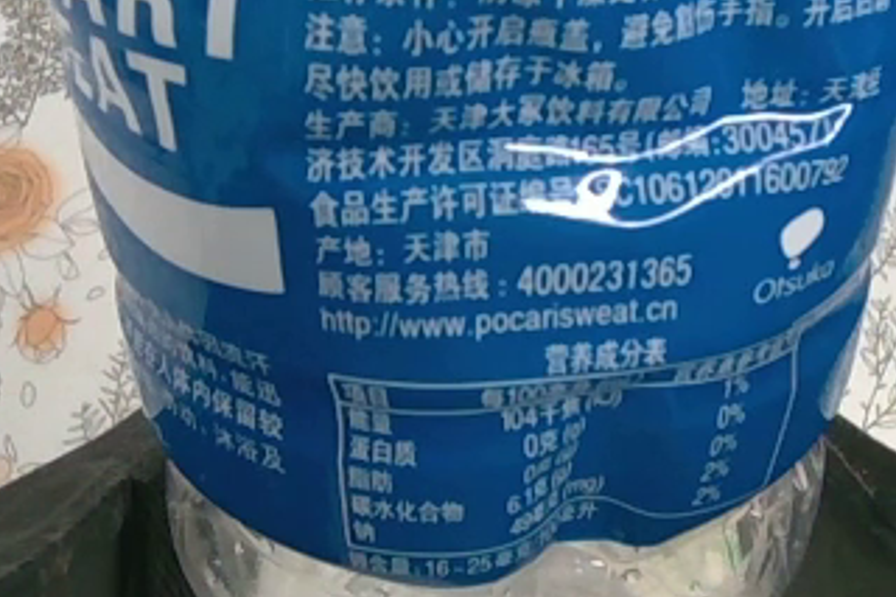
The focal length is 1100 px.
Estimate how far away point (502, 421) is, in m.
0.07
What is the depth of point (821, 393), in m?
0.08
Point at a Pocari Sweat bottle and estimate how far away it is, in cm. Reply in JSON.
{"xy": [485, 99], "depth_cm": 5.9}
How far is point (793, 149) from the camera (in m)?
0.07
